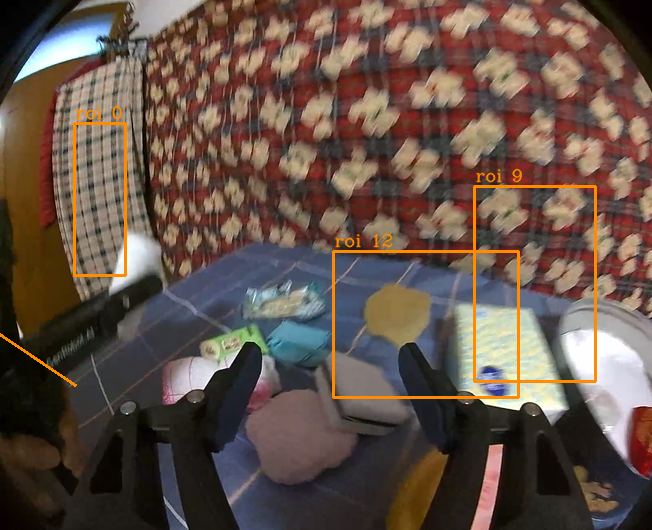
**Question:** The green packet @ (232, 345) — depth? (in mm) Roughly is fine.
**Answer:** About 234 millimeters.

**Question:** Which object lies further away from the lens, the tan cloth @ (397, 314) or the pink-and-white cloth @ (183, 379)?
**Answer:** The tan cloth.

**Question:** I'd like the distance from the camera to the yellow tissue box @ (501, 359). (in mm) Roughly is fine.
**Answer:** About 155 millimeters.

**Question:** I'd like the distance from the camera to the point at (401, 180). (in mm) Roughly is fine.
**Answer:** About 348 millimeters.

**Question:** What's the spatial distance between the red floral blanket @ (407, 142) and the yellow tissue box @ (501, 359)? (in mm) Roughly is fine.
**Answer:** About 303 millimeters.

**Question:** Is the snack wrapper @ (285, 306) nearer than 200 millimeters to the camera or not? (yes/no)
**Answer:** No.

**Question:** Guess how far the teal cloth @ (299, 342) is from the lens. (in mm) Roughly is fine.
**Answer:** About 248 millimeters.

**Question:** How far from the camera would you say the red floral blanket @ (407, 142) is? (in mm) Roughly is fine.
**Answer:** About 309 millimeters.

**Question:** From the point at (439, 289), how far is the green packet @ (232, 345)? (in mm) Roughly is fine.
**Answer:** About 292 millimeters.

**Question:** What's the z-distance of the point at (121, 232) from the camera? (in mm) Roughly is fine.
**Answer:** About 649 millimeters.

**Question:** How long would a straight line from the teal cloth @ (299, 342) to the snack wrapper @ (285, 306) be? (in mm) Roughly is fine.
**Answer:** About 57 millimeters.

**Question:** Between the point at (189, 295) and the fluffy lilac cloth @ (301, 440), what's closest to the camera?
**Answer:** The fluffy lilac cloth @ (301, 440).

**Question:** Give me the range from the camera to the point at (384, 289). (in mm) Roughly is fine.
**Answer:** About 286 millimeters.

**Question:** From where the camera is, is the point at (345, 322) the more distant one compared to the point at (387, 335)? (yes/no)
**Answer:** Yes.

